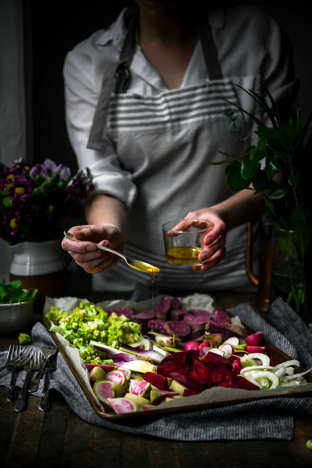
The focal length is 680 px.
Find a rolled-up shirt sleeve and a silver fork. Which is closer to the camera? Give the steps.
Rolled-up shirt sleeve: at (81, 130), depth ≈ 161.7 cm
Silver fork: at (29, 369), depth ≈ 115.7 cm
Depths: 115.7 < 161.7
Answer: silver fork
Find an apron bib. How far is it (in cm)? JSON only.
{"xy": [170, 163], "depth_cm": 162.5}
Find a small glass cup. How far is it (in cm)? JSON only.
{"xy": [185, 240], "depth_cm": 124.3}
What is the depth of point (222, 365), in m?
1.125
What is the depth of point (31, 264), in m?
1.404
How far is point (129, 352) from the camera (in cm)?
121.2
